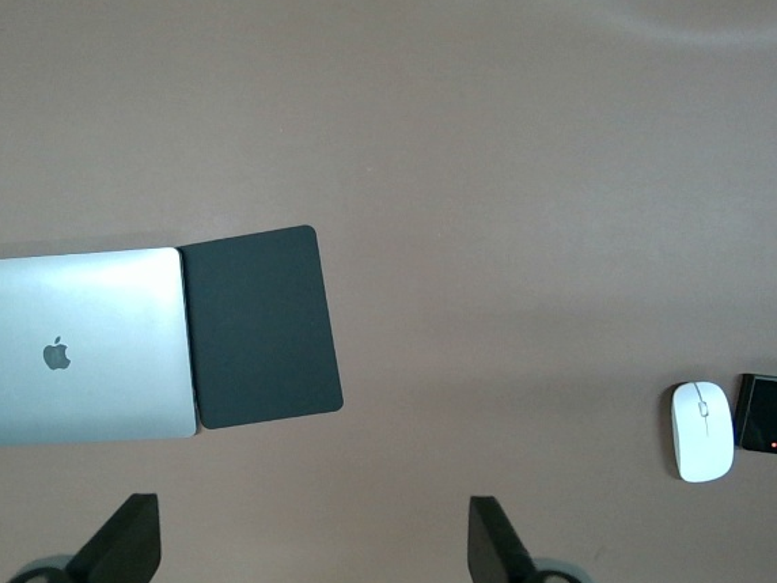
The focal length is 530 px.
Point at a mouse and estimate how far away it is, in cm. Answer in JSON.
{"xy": [700, 407], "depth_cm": 55.9}
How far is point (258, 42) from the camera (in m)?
0.556
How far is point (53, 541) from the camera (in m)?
0.617
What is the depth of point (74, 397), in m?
0.589
